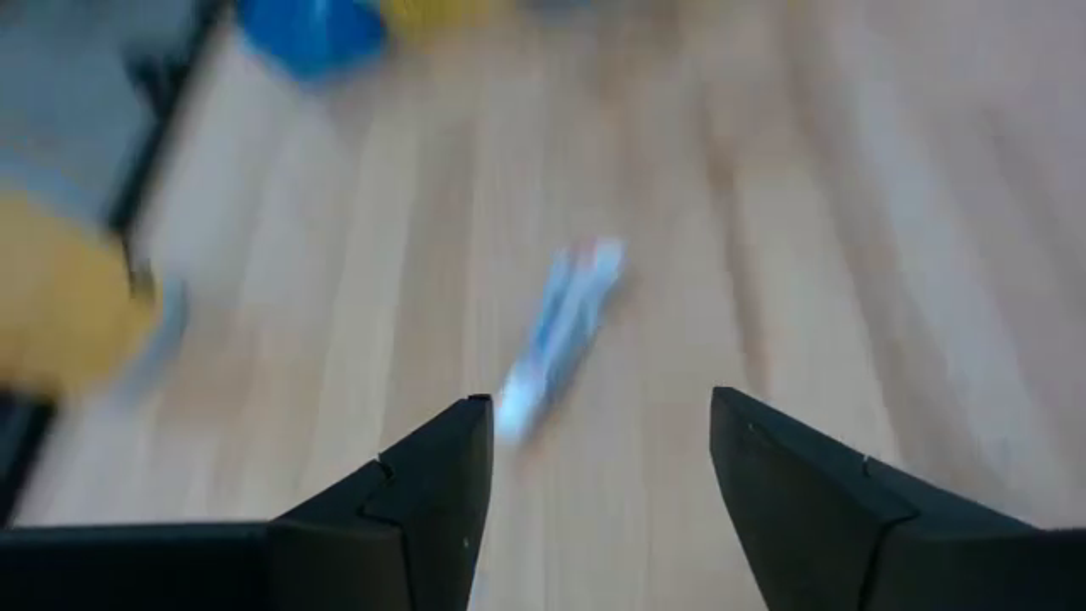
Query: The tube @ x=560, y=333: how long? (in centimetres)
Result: around 11.7 cm
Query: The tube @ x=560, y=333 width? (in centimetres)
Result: around 2.9 cm
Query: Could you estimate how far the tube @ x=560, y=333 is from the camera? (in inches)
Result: around 10.6 in
